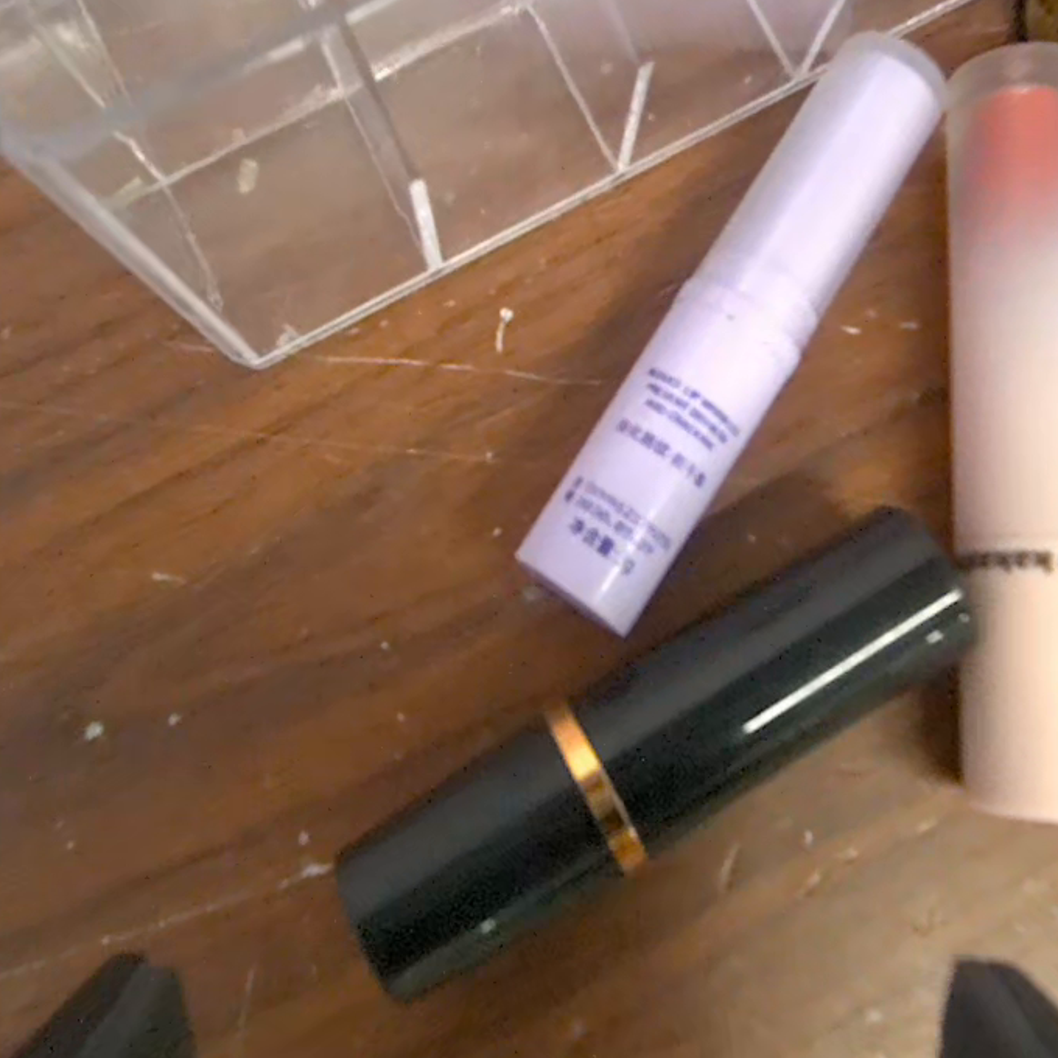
The real-world length of the white tube at (721, 355) comes to approximately 0.084 metres.
The breadth of the white tube at (721, 355) is about 0.017 metres.
The distance from the camera to the white tube at (721, 355) is 0.133 metres.
